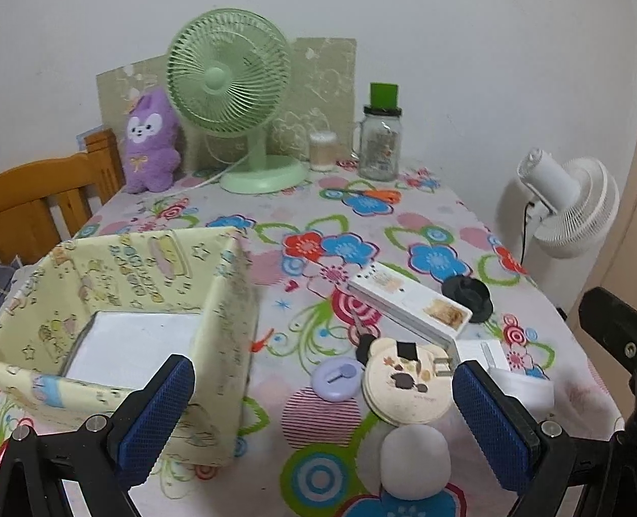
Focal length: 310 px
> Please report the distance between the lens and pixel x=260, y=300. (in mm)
From the viewpoint of this photo, pixel x=260, y=300 is 316mm away.
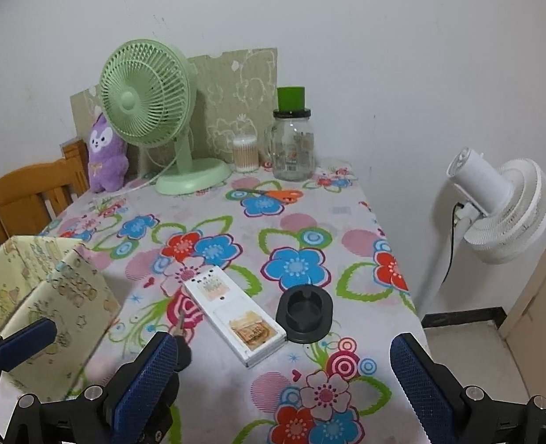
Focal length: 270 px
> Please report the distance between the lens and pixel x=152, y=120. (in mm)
From the viewpoint of this photo, pixel x=152, y=120 is 421mm away.
